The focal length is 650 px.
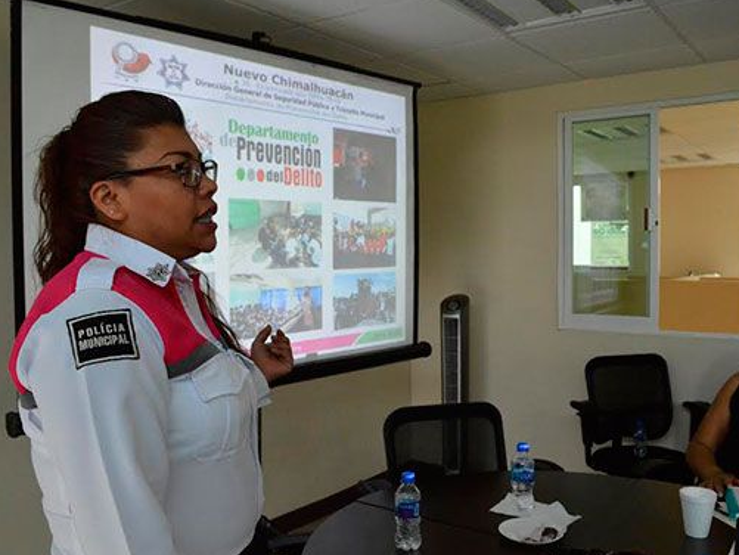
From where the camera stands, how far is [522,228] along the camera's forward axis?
13.9 feet

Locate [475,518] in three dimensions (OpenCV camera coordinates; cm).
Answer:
(29, 67, 180)

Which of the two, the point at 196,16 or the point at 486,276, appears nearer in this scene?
the point at 196,16

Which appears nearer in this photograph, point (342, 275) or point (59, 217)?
point (59, 217)

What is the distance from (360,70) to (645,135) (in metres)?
1.83

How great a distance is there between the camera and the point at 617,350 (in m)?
3.93

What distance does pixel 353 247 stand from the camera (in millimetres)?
3213

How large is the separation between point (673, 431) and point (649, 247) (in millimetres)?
1074

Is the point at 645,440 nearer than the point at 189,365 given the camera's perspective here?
No

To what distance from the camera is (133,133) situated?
1.07 metres

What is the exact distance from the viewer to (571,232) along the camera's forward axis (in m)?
4.09

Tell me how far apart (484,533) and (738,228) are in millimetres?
8585

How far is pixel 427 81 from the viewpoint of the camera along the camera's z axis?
12.9ft

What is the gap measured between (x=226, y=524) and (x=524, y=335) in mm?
3375

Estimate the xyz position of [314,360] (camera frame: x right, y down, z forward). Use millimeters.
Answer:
(-248, 378, 2952)

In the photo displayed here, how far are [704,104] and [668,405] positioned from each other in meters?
1.69

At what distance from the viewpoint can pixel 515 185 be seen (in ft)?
13.9

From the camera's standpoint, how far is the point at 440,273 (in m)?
4.56

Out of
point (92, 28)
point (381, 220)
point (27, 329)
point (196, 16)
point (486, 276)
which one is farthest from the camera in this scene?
point (486, 276)

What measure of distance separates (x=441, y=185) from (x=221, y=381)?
3.63 meters

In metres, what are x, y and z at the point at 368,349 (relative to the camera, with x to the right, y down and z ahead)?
(-0.01, 0.36, 3.26)

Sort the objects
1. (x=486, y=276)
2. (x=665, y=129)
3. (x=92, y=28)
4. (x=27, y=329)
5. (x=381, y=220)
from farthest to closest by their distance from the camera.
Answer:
(x=665, y=129) → (x=486, y=276) → (x=381, y=220) → (x=92, y=28) → (x=27, y=329)

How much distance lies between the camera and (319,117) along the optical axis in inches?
118
